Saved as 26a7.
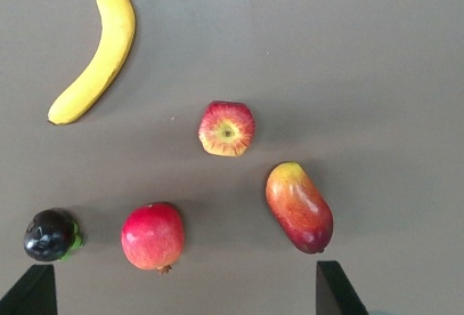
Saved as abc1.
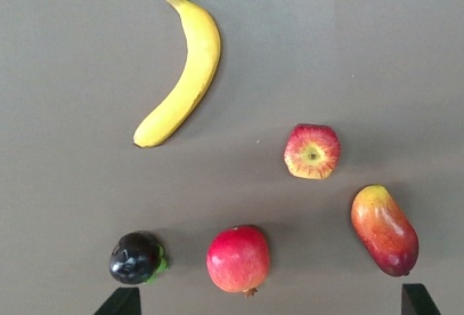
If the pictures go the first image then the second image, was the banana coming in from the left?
yes
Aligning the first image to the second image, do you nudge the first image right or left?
right
